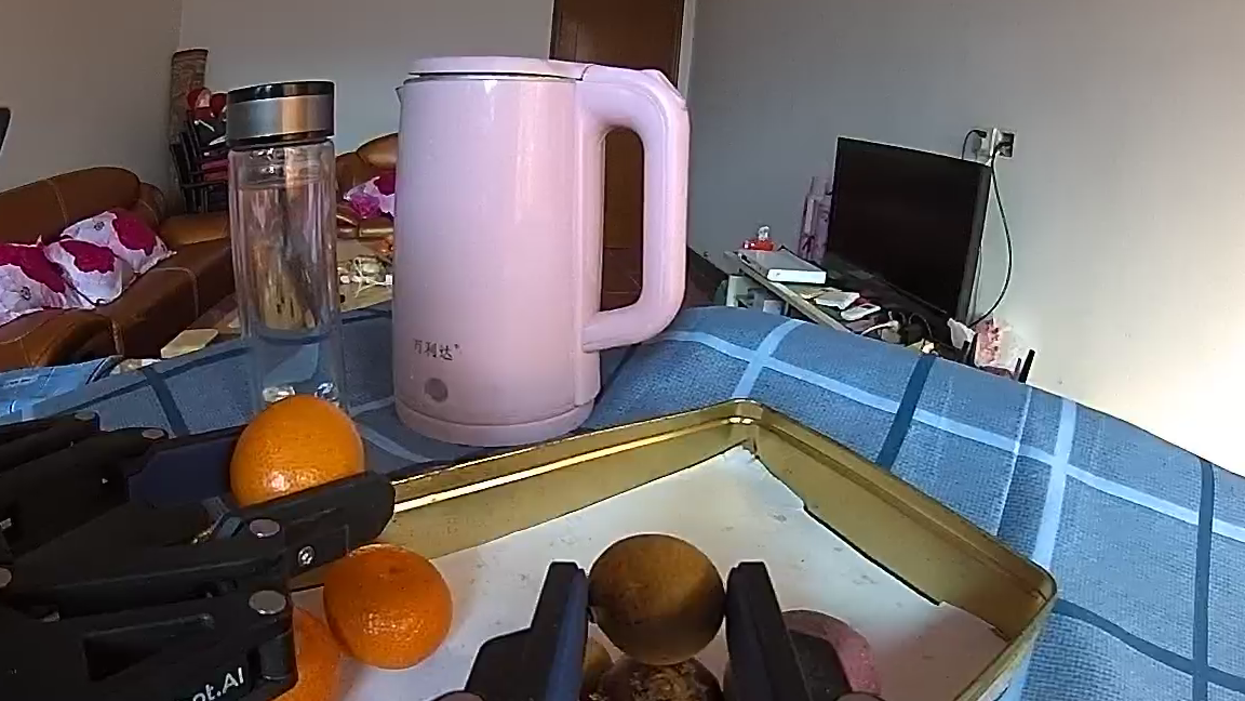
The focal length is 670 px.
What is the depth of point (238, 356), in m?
0.41
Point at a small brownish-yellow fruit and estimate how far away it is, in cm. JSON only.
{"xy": [657, 600], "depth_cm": 11.6}
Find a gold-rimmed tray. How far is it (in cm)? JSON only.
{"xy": [952, 610], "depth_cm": 27.0}
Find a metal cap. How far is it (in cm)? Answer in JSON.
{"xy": [285, 113], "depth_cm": 28.5}
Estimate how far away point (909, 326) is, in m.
1.73
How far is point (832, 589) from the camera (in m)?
0.29
